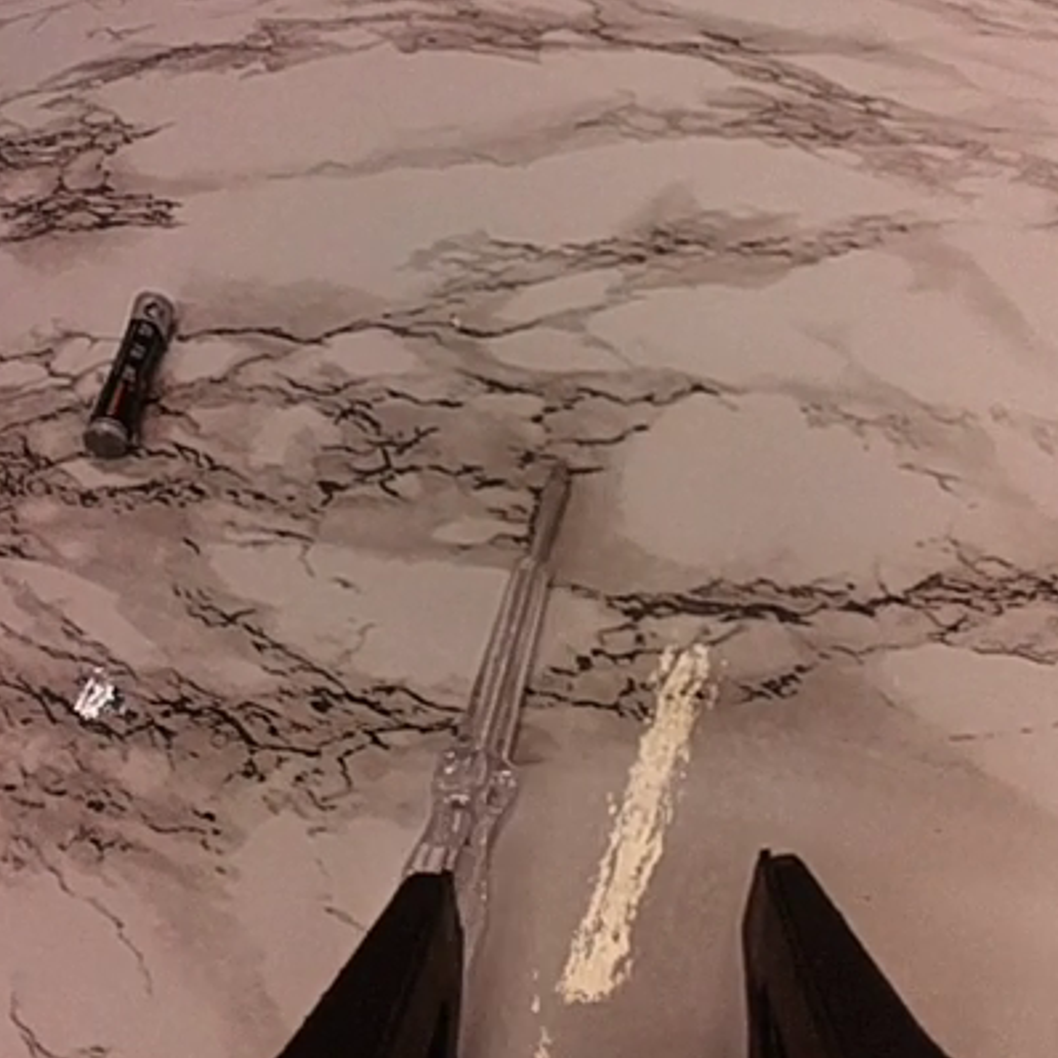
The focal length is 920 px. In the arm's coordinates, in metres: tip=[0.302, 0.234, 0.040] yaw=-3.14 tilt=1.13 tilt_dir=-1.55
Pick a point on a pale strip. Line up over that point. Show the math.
Pale strip: pixel (636, 841)
Spot straight below the gripper: (606, 942)
Offset right in the picture ~ 0.005 m
Offset up in the picture ~ 0.016 m
Picture right, in the arm's axes = (cos(yaw), sin(yaw)) = (cos(-3.14), sin(-3.14)) = (-1.000, -0.002)
Picture up, in the arm's axes = (-sin(yaw), cos(yaw)) = (0.002, -1.000)
Move = offset right * picture right + offset up * picture up = 0.005 * (-1.000, -0.002) + 0.016 * (0.002, -1.000) = (-0.005, -0.016) m
Target = tip + move = (0.302, 0.234) + (-0.005, -0.016) = (0.297, 0.218) m
Length of the move = sqrt((-0.005)**2 + (-0.016)**2) = 0.017 m
Lined up before the move (within 0.02 m)? 0.017 < 0.02, so yes
